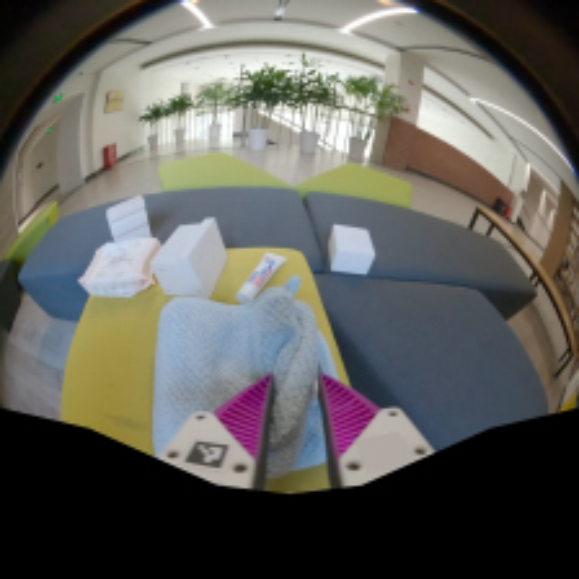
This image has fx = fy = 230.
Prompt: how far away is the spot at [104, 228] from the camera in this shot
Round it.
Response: 0.5 m.

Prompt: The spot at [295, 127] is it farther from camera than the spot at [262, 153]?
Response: Yep.

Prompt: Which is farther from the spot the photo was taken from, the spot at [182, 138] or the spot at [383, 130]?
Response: The spot at [182, 138].

